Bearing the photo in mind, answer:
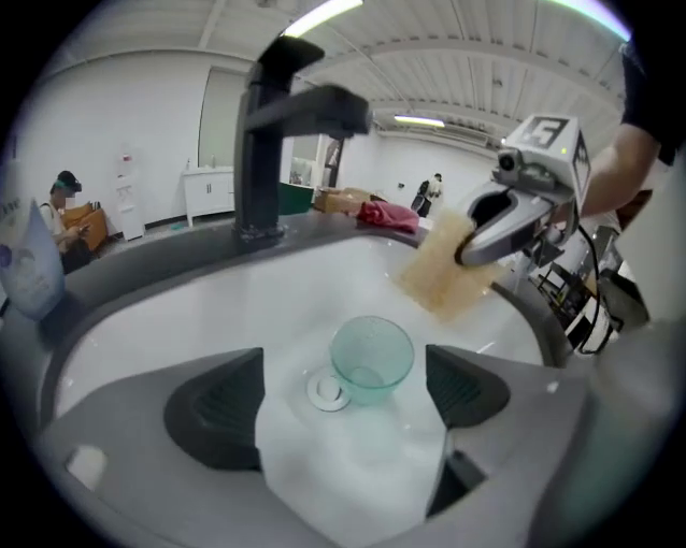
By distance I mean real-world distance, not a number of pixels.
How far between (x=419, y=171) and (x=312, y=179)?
306.6 centimetres

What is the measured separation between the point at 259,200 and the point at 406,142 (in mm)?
5671

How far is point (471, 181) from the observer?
10.443 ft

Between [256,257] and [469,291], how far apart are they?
20.3 cm

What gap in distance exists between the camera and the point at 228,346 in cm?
9.8

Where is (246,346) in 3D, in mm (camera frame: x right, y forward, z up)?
(-70, 103, -53)

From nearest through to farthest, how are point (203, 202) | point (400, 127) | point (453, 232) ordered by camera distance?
point (453, 232) → point (203, 202) → point (400, 127)

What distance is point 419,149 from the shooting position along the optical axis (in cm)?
369.3

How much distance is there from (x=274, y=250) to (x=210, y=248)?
0.217 ft

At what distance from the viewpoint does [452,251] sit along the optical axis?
0.125m

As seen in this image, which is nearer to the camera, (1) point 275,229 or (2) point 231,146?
(1) point 275,229

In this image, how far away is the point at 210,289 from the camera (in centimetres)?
11.6

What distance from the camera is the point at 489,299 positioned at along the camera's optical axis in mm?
195

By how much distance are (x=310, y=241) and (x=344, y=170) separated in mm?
5019

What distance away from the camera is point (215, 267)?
120mm

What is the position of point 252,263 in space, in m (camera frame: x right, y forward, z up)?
(-0.088, 0.146, 0.010)

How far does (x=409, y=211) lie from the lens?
1.139ft

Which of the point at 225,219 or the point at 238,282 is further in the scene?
the point at 225,219

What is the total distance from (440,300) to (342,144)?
513.4cm

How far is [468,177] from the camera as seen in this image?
10.499 feet

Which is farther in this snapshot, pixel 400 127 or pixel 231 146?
pixel 400 127

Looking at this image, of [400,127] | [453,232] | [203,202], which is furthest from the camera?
[400,127]

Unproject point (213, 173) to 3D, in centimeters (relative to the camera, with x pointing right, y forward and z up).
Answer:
(-190.1, 177.4, 146.4)
